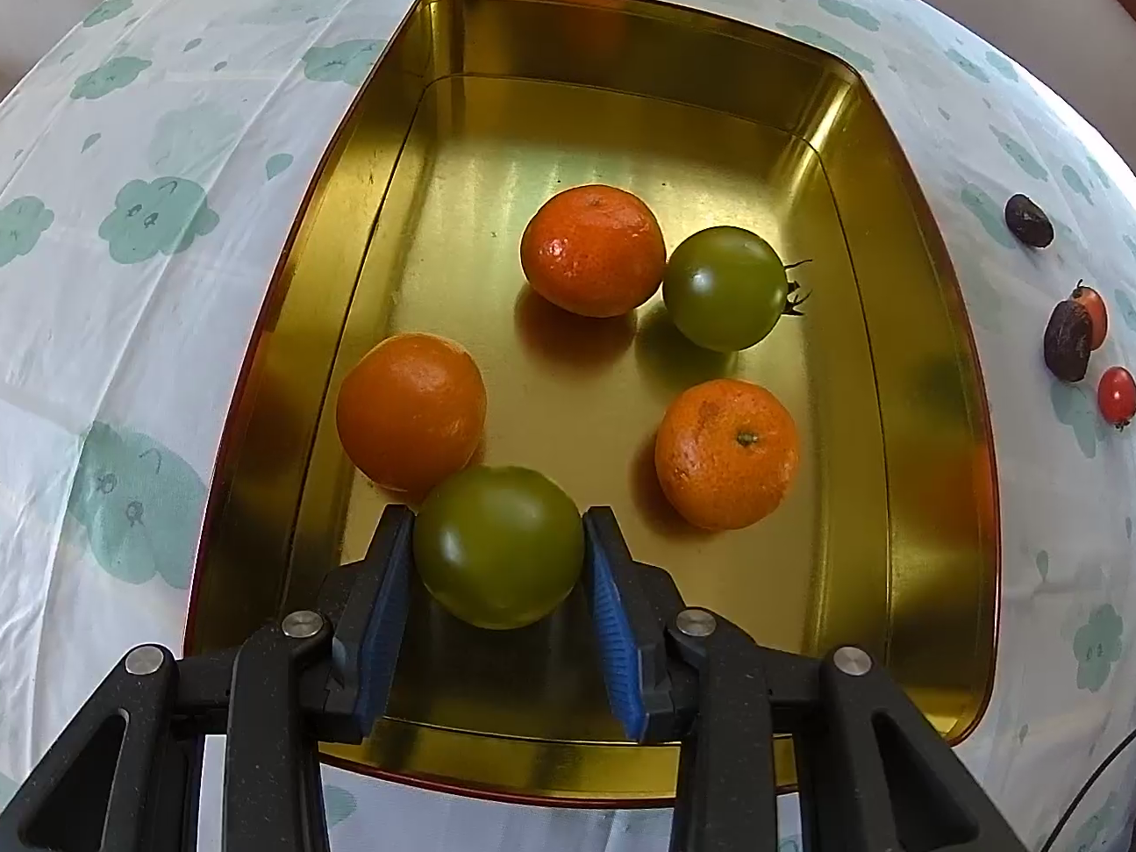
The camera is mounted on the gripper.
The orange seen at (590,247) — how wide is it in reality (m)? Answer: 0.039 meters
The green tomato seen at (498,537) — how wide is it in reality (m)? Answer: 0.035 meters
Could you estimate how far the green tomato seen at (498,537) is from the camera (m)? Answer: 0.101 meters
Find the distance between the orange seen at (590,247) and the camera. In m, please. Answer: 0.135 meters
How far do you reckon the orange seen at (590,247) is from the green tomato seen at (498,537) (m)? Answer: 0.077 meters
